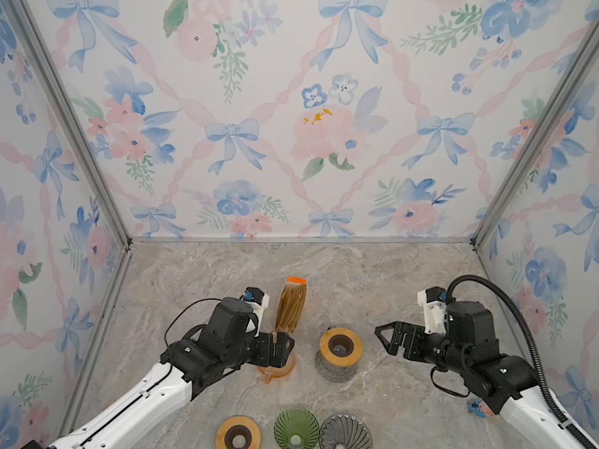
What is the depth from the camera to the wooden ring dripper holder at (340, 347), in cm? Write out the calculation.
Edge pixels: (325, 332), (355, 362)
True size ~ 9.8 cm
Size in the image = sqrt((355 - 325)**2 + (362 - 332)**2) = 42 px
Focal length ~ 370 px
Depth = focal length * true size / size in the image = 370 * 9.8 / 42 = 86.3 cm
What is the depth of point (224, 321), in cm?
59.7
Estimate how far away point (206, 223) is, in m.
1.239
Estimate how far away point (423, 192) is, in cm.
115.2
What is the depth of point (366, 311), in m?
1.075
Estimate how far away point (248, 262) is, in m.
1.192
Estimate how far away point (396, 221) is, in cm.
124.0
